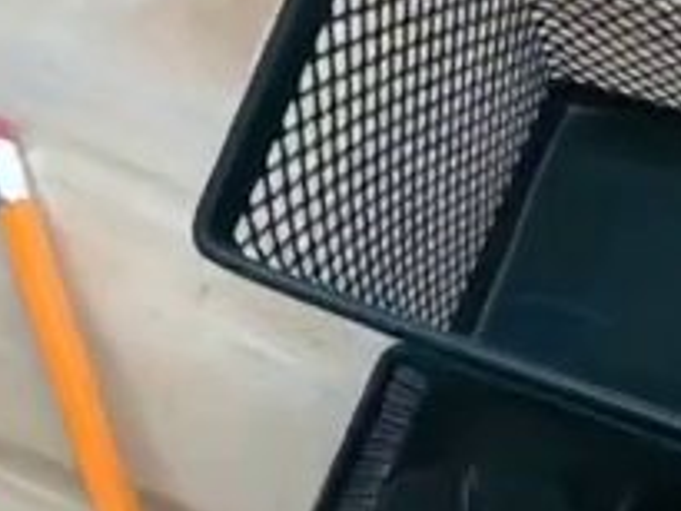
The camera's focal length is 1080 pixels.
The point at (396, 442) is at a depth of 0.186 m.
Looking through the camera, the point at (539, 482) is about 0.178 m away.
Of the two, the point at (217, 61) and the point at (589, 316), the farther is the point at (217, 61).
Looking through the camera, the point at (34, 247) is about 0.210 m away.
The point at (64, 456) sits 0.203 m from the camera.
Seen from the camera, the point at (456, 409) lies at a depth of 0.184 m.
